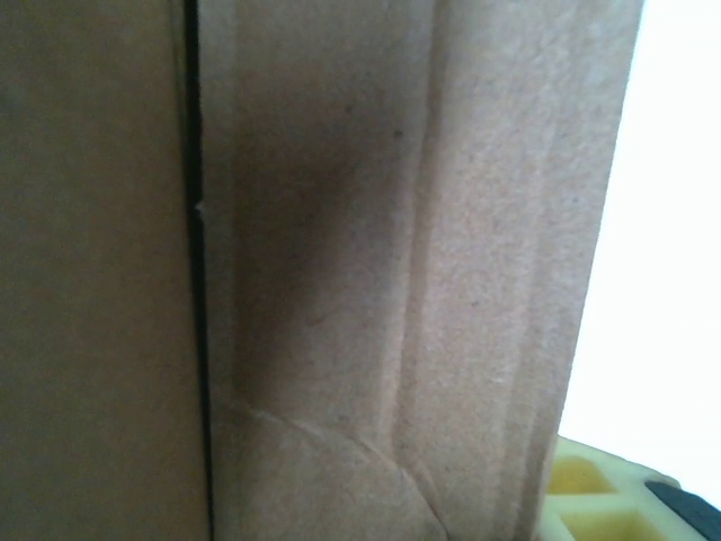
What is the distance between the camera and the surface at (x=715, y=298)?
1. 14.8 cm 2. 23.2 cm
1. 14.8 cm
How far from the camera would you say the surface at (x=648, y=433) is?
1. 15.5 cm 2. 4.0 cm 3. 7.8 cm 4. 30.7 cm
1. 15.5 cm
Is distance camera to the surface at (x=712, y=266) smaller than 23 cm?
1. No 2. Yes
2. Yes
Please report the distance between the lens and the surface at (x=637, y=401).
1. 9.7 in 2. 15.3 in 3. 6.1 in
3. 6.1 in
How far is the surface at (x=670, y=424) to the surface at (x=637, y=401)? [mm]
15 mm.
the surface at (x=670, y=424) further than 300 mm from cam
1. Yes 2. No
2. No
